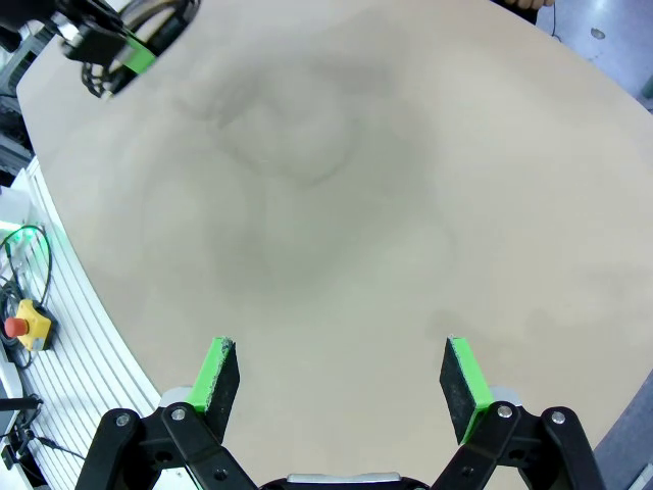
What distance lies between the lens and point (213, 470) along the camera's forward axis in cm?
7.0

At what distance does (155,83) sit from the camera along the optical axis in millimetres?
442

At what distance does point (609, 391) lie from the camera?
25.1cm

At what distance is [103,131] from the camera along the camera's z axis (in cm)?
45.0

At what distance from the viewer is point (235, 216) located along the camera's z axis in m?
0.366

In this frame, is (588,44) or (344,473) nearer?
(344,473)

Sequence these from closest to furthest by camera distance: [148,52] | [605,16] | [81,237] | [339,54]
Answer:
[148,52] < [339,54] < [81,237] < [605,16]

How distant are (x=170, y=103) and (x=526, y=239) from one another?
17.40 inches

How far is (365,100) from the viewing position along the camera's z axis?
359mm

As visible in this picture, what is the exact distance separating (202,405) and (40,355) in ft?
2.524

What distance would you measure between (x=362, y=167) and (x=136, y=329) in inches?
11.74

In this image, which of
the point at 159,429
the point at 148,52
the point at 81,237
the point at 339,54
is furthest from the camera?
the point at 81,237

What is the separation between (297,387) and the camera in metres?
0.317

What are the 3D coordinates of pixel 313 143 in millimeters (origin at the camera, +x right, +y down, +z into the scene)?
(-16, -112, 362)

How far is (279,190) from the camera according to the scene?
36.0 cm

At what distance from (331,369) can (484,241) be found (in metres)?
0.175

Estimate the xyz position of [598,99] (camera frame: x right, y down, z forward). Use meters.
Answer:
(0.294, -0.169, 0.302)

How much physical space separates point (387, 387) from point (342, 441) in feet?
0.210

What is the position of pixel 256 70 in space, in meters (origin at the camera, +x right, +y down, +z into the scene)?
(-0.088, -0.220, 0.401)

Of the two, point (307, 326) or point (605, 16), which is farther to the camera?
point (605, 16)

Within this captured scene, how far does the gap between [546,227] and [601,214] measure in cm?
6.5

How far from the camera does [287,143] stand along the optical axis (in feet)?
1.211

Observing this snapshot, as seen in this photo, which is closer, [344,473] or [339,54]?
[344,473]
